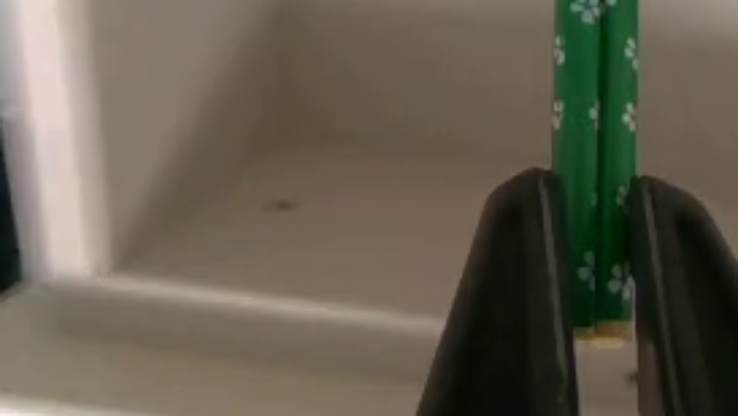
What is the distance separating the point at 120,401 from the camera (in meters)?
0.209

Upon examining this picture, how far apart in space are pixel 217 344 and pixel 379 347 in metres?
0.041

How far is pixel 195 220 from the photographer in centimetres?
29.2

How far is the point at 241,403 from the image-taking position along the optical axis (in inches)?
8.13

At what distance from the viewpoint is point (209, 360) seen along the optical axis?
0.738 feet

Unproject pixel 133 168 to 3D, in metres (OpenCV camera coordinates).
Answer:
(-0.065, -0.011, 0.269)

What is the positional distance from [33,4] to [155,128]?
0.055 m

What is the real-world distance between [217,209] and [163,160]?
0.092 ft

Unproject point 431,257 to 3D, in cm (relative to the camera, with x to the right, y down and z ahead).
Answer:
(1.9, 1.5, 26.1)

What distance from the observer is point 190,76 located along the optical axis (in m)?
0.293

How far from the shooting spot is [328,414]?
0.661 feet

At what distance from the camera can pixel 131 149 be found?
0.266m

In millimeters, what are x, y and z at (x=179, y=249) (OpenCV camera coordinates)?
(-53, 13, 271)

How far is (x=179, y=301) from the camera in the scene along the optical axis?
240mm

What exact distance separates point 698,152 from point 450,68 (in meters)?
0.104

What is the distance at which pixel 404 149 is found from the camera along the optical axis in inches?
14.21
